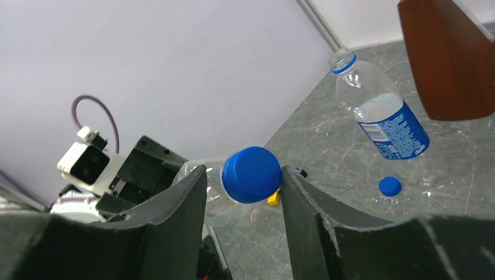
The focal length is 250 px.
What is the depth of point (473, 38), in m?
0.34
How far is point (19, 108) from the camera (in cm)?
65.7
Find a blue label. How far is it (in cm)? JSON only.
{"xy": [397, 135], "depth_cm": 30.7}
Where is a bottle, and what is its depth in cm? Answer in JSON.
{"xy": [370, 100], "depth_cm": 29.2}
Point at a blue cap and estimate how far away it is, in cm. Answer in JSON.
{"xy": [251, 173], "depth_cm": 12.9}
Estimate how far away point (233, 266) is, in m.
0.54
